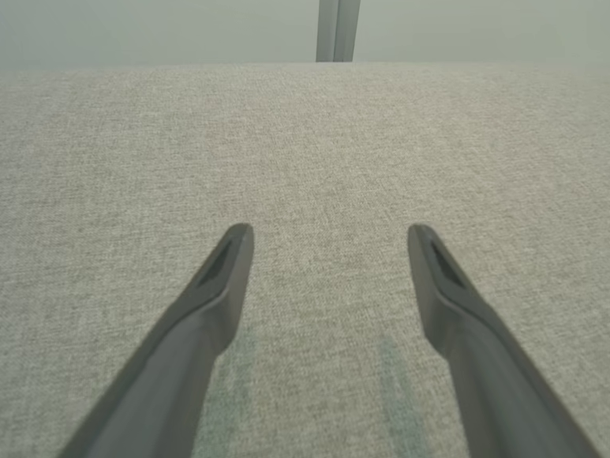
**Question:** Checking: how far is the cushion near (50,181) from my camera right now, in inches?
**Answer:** 6.8 inches

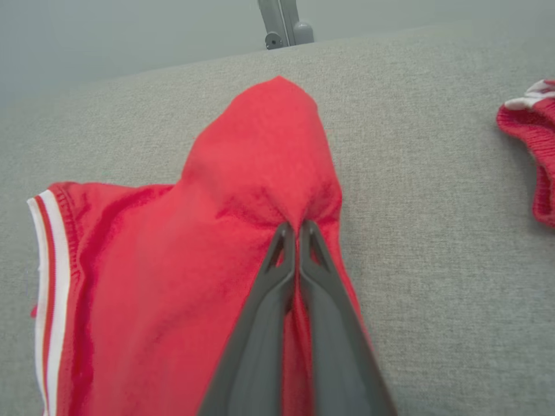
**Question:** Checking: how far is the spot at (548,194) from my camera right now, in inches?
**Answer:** 5.9 inches

